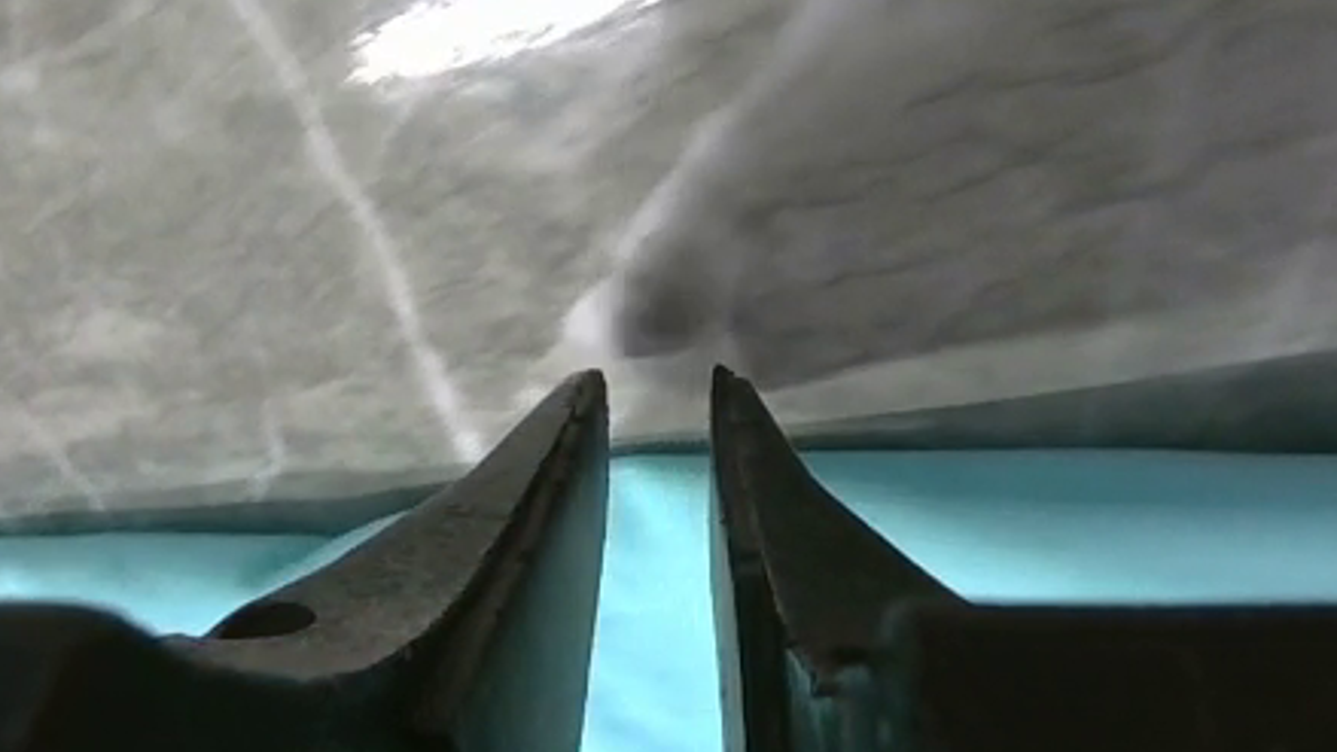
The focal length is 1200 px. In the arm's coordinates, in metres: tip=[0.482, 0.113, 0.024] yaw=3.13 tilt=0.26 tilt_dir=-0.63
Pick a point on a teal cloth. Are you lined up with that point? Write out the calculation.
Teal cloth: at (1009, 525)
Spot straight below the gripper: (667, 362)
Error right in the image ≈ 0.045 m
Error up in the image ≈ -0.013 m
Image right, in the arm's axes = (cos(yaw), sin(yaw)) = (cos(3.13), sin(3.13)) = (-1.000, 0.012)
Image up, in the arm's axes = (-sin(yaw), cos(yaw)) = (-0.012, -1.000)
Move = error right * image right + error up * image up = 0.045 * (-1.000, 0.012) + (-0.013) * (-0.012, -1.000) = (-0.045, 0.014) m
Goal = tip + move = (0.482, 0.113) + (-0.045, 0.014) = (0.437, 0.127) m
Length of the move = sqrt((-0.045)^2 + 0.014^2) = 0.047 m
Lined up (within 0.02 m)? 0.047 >= 0.02, so no
